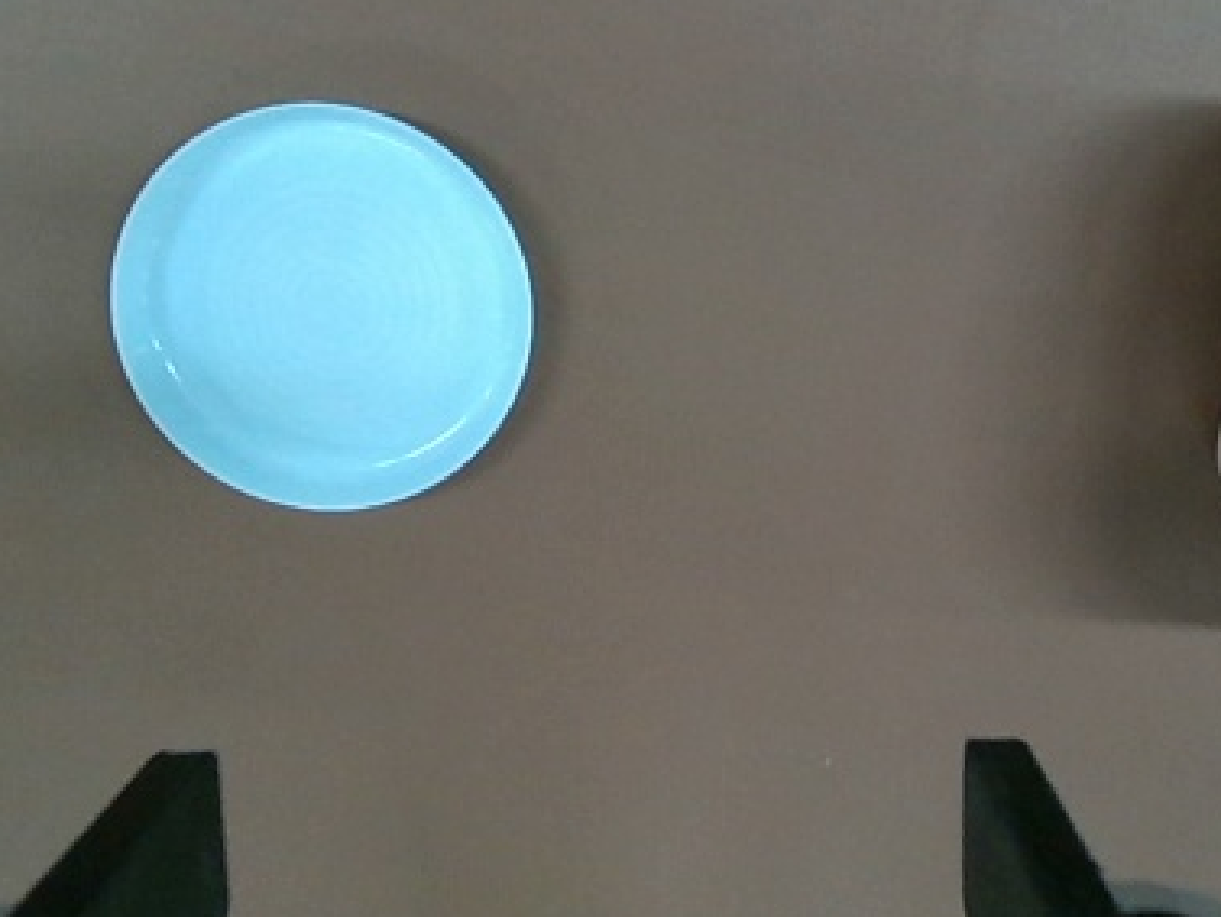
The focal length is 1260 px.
**Suppose I mirror this picture across its horizontal axis. Would the blue plate near (328, 309) then appear on the left or right?**
Left.

**To hold on to the blue plate near (328, 309) for as long as possible while panning, which way should the camera go, left or right?**
Left.

